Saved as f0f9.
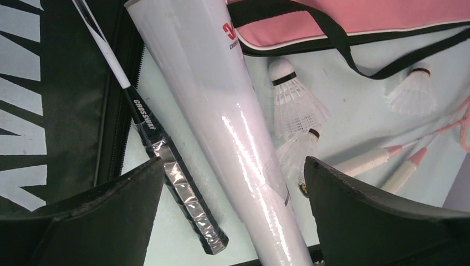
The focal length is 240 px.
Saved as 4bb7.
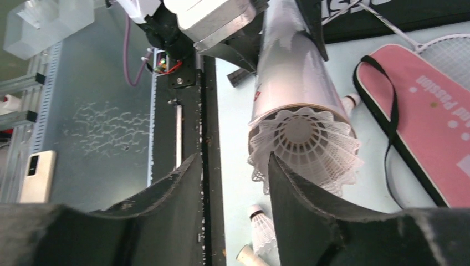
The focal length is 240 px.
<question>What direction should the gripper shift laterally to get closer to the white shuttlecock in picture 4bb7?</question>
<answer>Right</answer>
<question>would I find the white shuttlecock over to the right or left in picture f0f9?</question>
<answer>Right</answer>
